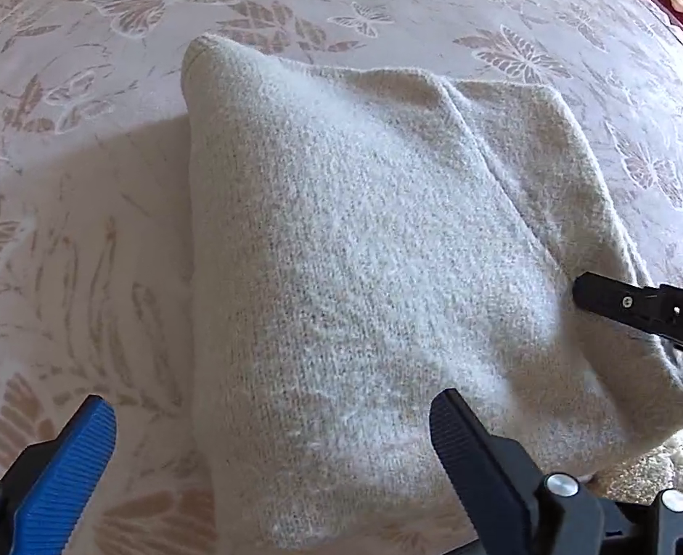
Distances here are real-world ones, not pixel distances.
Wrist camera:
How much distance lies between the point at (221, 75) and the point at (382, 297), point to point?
They're about 15.1 cm apart.
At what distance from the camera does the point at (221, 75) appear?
Close to 22.2 cm.
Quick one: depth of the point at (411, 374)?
Depth: 16.5 cm.
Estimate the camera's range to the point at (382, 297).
Its depth is about 17.3 cm.
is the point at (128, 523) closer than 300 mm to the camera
Yes
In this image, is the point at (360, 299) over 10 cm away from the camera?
Yes
